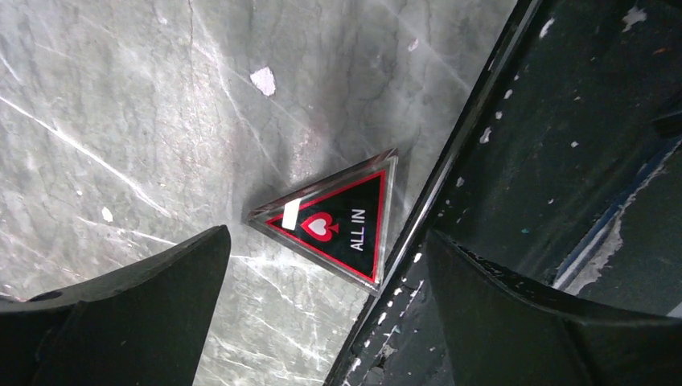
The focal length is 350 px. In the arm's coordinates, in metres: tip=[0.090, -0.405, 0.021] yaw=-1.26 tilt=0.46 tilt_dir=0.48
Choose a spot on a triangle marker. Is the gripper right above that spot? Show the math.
Triangle marker: pixel (327, 220)
Where the gripper would land: (326, 235)
Error right in the image ≈ 0.000 m
Error up in the image ≈ 0.007 m
Image right, in the arm's axes = (cos(yaw), sin(yaw)) = (cos(-1.26), sin(-1.26)) = (0.306, -0.952)
Image up, in the arm's axes = (-sin(yaw), cos(yaw)) = (0.952, 0.306)
Move = error right × image right + error up × image up = 0.000 × (0.306, -0.952) + 0.007 × (0.952, 0.306) = (0.007, 0.002) m
Target = tip + move = (0.090, -0.405) + (0.007, 0.002) = (0.097, -0.403) m
Distance to move = √(0.007² + 0.002²) = 0.007 m
Lined up (within 0.02 m)? 0.007 < 0.02, so yes
